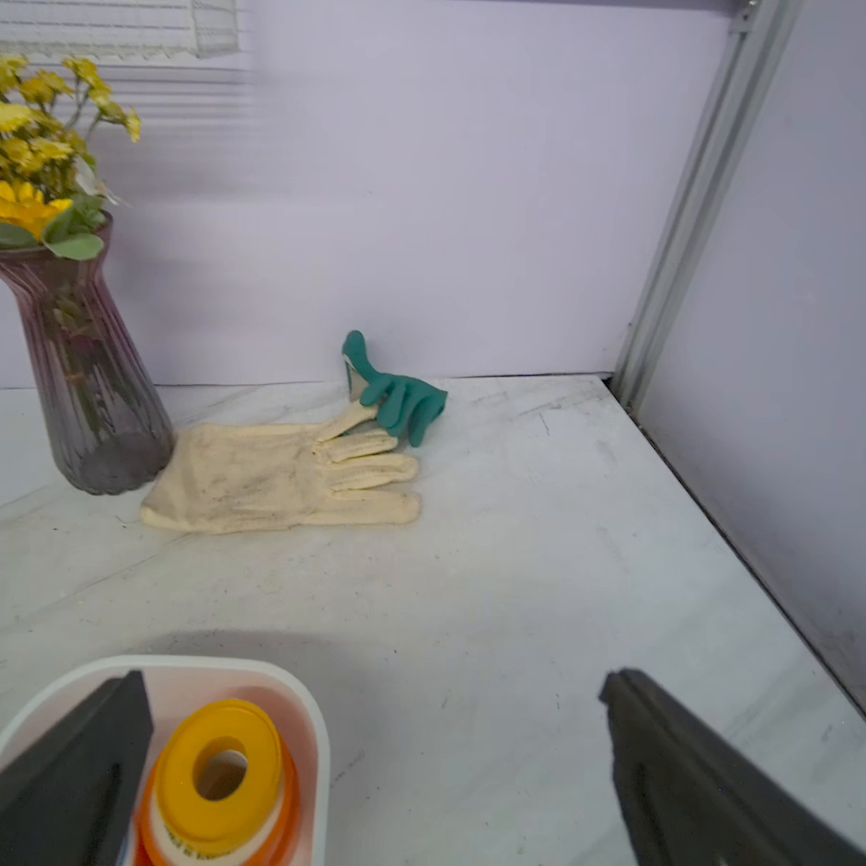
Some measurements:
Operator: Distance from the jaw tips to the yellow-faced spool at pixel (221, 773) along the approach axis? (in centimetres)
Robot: 8.1 cm along the approach axis.
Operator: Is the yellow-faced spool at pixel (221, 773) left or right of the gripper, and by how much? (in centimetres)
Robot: 7.4 cm left, more or less.
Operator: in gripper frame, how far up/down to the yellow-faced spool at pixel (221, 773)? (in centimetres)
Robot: Shift 16.6 cm down.
